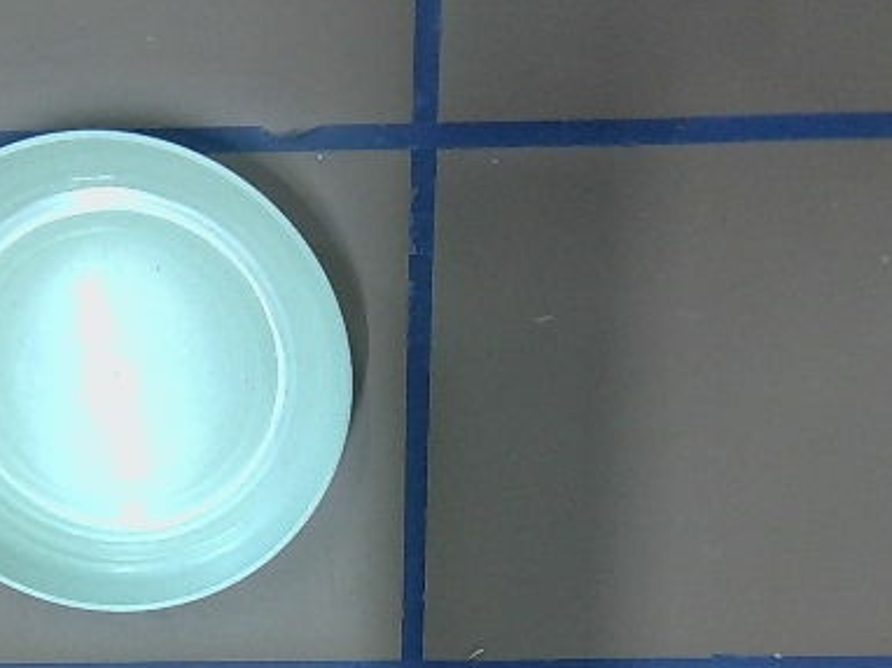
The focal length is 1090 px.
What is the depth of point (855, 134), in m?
0.423
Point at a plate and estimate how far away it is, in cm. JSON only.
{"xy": [108, 353], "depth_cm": 45.1}
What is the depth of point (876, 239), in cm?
43.6
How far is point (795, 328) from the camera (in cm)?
44.8
